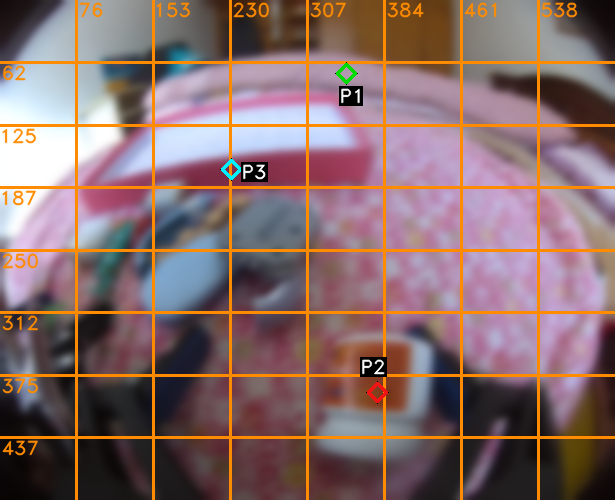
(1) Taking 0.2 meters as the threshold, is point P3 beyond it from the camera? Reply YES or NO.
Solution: NO
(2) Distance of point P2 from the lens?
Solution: Looks like 0.067 meters.
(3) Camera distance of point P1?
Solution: About 0.576 meters from the camera.
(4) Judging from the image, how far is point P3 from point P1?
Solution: Roughly 0.692 meters.
